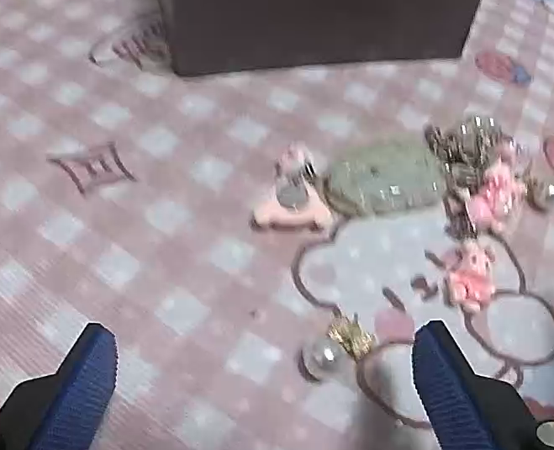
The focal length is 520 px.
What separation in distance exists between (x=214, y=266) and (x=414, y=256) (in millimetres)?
65

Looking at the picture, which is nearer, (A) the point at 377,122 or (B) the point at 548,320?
(B) the point at 548,320

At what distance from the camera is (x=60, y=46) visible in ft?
0.71

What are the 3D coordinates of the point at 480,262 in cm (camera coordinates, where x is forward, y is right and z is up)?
(16.6, 6.8, -1.3)

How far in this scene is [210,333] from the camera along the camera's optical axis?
0.472ft

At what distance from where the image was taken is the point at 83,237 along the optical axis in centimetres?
15.8

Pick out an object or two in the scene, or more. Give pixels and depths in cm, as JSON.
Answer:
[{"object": "pearl earring", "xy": [322, 357], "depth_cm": 14.3}, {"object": "pink checked cloth", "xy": [15, 156], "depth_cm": 17.5}, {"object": "pink hair clip", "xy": [288, 207], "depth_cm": 16.7}]

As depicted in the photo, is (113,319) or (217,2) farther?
(217,2)

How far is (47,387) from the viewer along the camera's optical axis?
0.286ft

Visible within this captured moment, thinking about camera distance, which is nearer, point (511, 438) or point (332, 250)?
point (511, 438)

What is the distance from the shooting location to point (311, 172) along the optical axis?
182 mm

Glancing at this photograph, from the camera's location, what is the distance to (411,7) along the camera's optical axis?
209 mm

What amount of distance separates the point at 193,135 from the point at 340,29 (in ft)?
0.26

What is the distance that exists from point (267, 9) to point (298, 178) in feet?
0.24

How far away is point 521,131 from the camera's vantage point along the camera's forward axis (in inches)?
8.43

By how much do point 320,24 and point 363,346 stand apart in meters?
0.13

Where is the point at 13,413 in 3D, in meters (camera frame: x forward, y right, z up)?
(0.079, -0.046, -0.034)

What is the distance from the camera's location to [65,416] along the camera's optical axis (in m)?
0.09
